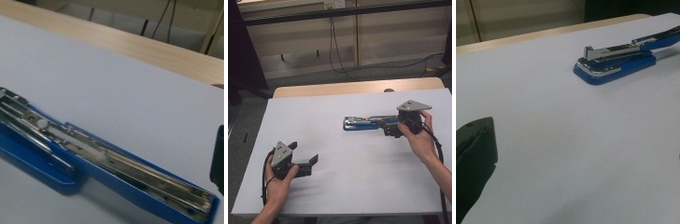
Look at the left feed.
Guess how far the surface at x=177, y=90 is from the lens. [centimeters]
About 28.5 cm.
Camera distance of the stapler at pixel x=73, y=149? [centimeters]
About 17.4 cm.
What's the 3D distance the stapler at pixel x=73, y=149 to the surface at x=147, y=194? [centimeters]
About 5.6 cm.
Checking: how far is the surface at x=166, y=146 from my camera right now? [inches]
About 8.9 in.
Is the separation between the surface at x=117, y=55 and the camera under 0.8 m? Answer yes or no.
Yes.
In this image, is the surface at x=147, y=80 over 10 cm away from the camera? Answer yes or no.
Yes.
